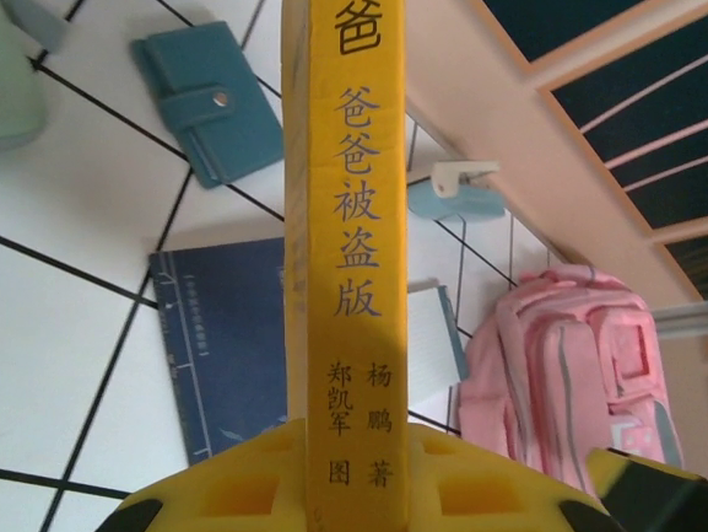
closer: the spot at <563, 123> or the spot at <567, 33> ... The spot at <567, 33>.
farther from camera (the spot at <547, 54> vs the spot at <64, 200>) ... The spot at <547, 54>.
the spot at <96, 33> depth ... 29.5 centimeters.
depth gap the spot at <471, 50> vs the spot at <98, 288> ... 21.7 centimeters.
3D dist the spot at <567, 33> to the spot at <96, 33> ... 40.0 centimeters.
